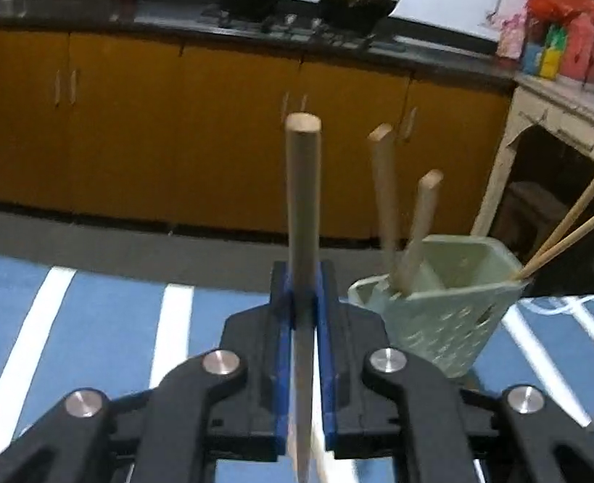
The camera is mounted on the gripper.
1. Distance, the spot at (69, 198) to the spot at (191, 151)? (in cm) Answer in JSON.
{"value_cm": 51.8}
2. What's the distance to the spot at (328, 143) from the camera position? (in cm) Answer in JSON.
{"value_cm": 149.7}
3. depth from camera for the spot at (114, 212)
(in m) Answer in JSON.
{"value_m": 1.564}
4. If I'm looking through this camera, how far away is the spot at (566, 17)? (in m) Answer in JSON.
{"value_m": 1.600}
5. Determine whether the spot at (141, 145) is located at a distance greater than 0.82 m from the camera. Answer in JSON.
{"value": true}
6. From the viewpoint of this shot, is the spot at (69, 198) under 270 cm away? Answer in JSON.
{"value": true}
